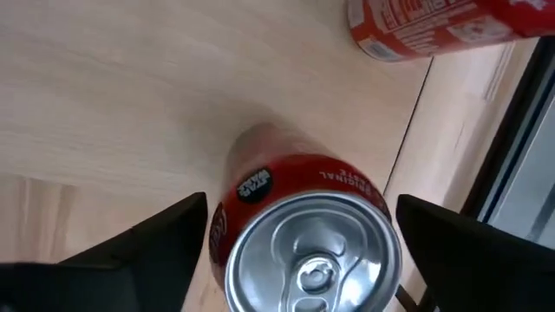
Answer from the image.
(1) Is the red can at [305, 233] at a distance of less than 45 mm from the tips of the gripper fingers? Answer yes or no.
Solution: yes
